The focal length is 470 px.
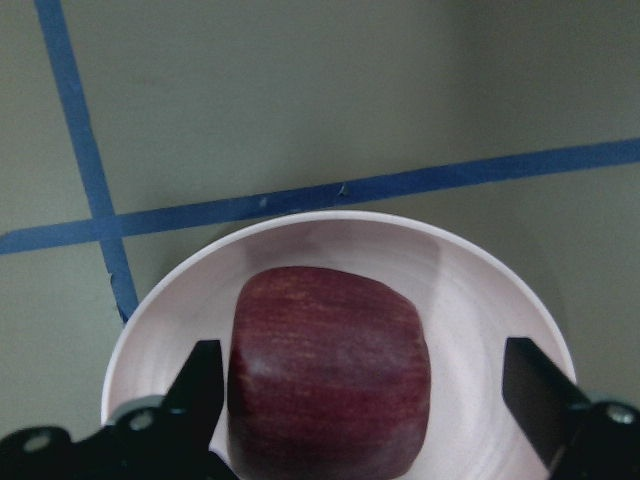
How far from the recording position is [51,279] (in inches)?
8.02

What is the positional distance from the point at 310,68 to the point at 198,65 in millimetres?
43

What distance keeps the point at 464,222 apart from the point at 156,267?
0.436ft

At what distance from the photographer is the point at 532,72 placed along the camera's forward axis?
18.0cm

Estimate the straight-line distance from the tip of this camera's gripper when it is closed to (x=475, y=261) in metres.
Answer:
0.06

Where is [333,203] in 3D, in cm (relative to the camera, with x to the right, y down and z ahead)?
(0.2, -1.4, 19.4)

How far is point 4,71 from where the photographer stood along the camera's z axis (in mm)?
180

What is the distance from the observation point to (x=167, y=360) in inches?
7.91

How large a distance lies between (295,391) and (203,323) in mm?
80

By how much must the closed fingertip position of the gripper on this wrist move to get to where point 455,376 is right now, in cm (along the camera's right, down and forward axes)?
(4.7, 2.4, 5.4)

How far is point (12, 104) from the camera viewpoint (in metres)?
0.18

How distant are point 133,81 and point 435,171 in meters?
0.12

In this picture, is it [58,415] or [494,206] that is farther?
[58,415]

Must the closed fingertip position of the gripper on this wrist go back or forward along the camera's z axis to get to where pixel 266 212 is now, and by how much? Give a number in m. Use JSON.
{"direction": "forward", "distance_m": 0.037}

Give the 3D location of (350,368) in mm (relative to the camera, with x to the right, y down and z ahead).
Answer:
(7, 38, 136)

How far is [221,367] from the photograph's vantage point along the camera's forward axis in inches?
5.59

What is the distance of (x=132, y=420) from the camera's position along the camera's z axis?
0.10 meters

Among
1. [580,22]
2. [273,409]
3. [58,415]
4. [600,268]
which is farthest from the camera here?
[58,415]

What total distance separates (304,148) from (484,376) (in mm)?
129

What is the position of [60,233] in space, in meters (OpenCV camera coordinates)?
(-0.113, -0.002, 0.198)

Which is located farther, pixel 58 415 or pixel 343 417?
pixel 58 415

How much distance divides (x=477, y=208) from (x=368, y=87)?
0.219ft

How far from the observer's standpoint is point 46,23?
6.90 inches

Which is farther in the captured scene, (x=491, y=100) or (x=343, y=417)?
(x=491, y=100)

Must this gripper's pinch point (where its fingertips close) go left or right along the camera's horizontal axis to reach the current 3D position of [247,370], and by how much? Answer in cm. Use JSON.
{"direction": "left", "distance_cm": 3.5}

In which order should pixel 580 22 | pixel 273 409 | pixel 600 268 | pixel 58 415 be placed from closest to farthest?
1. pixel 273 409
2. pixel 580 22
3. pixel 600 268
4. pixel 58 415

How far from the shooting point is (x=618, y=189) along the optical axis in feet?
0.63
